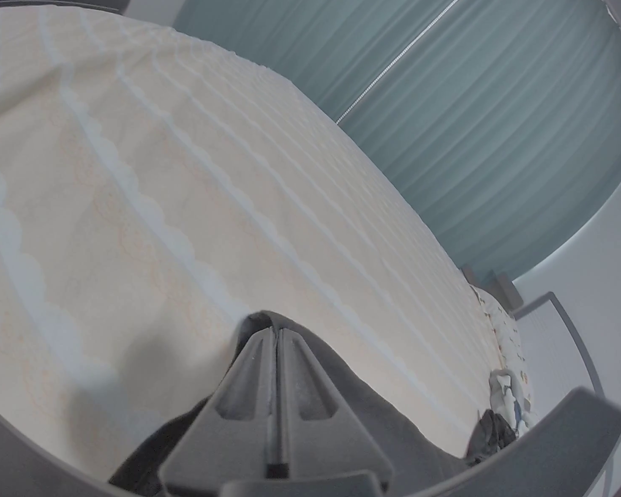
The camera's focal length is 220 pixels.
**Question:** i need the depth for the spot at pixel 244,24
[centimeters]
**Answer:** about 98.6 centimetres

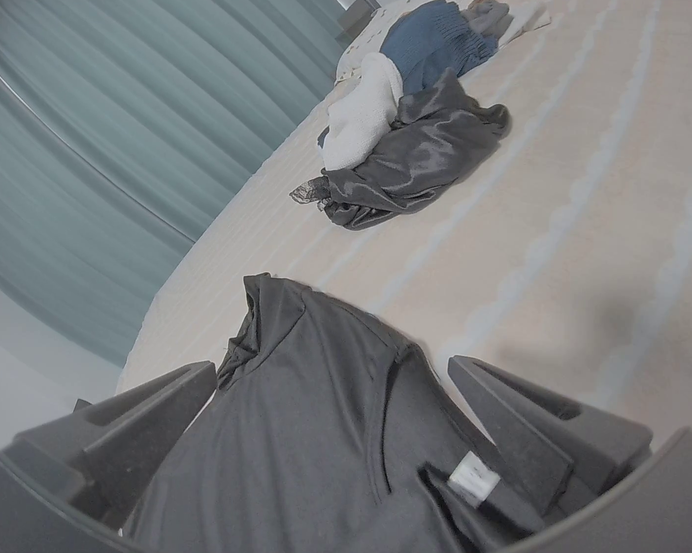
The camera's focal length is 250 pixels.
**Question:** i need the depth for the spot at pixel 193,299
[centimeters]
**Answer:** about 61.8 centimetres

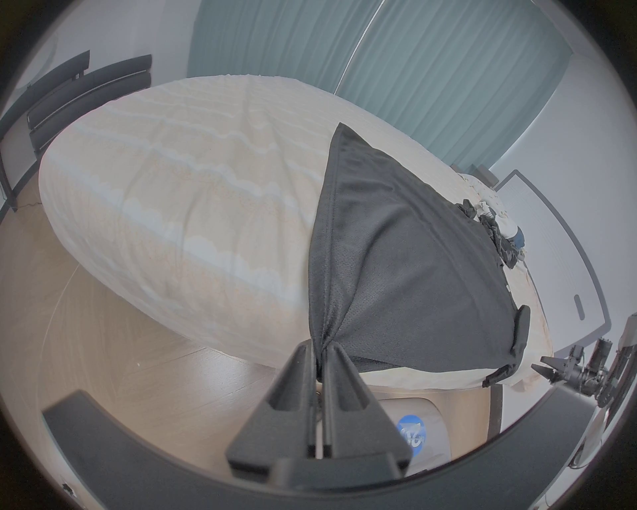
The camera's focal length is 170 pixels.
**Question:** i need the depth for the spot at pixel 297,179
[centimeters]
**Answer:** about 18.6 centimetres

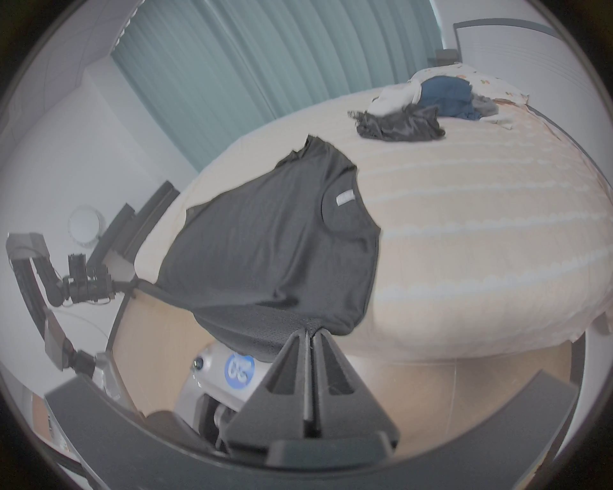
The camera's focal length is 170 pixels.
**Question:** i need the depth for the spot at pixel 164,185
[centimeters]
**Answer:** about 181.2 centimetres

